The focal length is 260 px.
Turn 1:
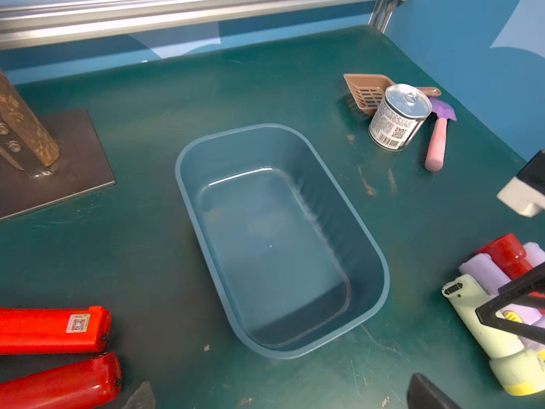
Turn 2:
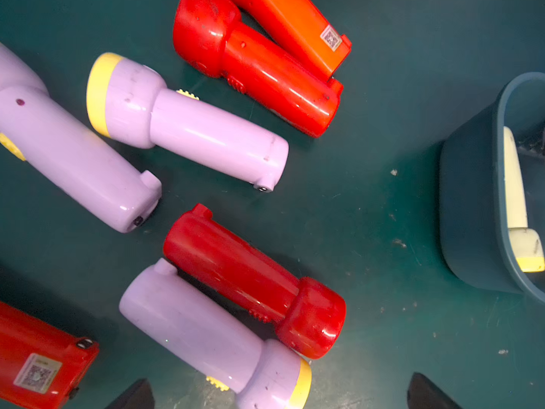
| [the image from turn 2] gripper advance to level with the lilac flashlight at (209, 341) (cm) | 4.3 |
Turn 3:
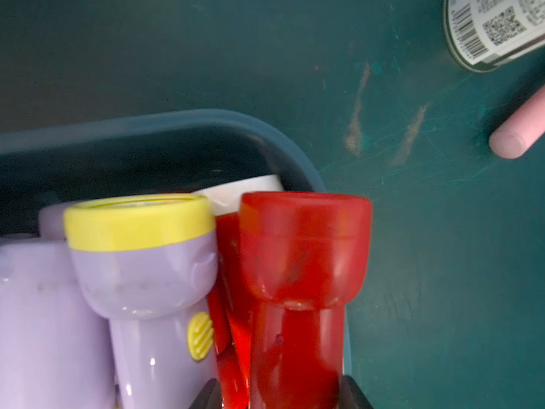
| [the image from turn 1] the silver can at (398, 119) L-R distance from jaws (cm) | 18.1 to the right |
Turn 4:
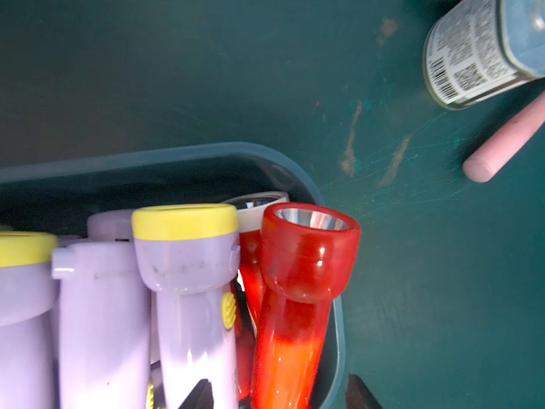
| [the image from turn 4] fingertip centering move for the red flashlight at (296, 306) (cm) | 0.8 to the right, then 0.6 up |
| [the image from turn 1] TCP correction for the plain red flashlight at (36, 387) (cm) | 18.4 to the left, then 9.8 down |
